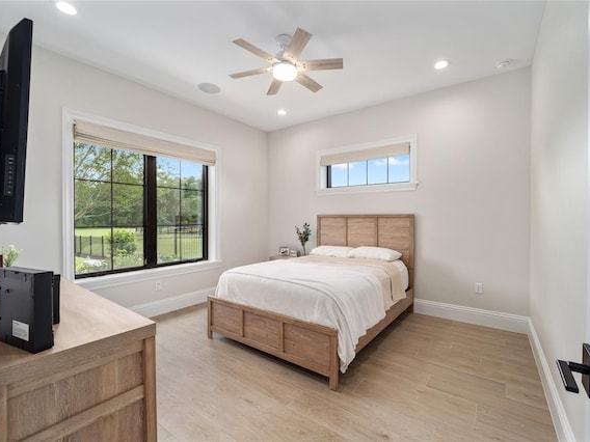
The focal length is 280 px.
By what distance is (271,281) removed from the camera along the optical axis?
2.59 meters

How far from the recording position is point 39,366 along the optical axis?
2.94 feet

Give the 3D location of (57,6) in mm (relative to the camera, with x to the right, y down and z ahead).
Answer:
(-1825, -1660, 2286)

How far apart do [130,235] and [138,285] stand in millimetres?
643

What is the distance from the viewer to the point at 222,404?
6.54ft

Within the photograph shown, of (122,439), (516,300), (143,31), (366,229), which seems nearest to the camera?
(122,439)

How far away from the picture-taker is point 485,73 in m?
3.08

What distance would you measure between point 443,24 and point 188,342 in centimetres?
376

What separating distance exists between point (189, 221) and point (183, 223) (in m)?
0.10

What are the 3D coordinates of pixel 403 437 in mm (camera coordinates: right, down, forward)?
(648, 1281, 1641)

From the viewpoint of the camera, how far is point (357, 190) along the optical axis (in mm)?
4203

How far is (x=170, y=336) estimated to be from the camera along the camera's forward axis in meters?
3.07

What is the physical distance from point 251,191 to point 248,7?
303cm

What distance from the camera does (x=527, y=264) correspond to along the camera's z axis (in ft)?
9.67

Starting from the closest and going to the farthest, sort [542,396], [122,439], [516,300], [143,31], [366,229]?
[122,439], [542,396], [143,31], [516,300], [366,229]

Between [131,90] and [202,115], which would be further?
[202,115]

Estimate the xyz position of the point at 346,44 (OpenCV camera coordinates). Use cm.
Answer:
(49, -167, 264)

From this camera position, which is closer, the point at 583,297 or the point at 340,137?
the point at 583,297

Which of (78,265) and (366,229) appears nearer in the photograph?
(78,265)

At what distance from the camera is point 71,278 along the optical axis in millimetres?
3022

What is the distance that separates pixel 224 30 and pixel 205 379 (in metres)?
2.94

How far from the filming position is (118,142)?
3320 mm

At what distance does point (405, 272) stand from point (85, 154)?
3.98 meters
